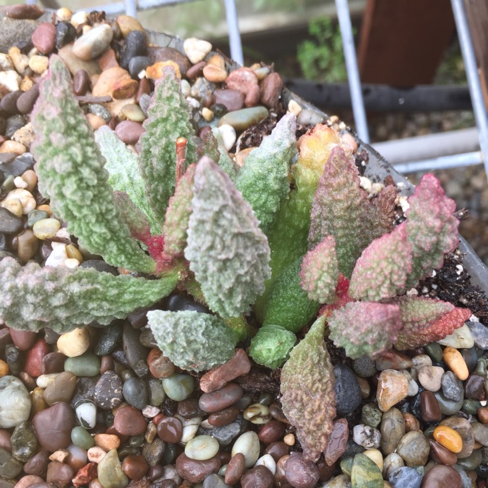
Measured along its longest side, the brown pebble at pixel <226, 372> is about 0.5 in.
The estimated width of the pink succulent leaf at pixel <310, 391> is 0.4 in.
The white pebble at pixel <247, 447> and the pink succulent leaf at pixel <310, 391> sit about 0.9 in from each other.
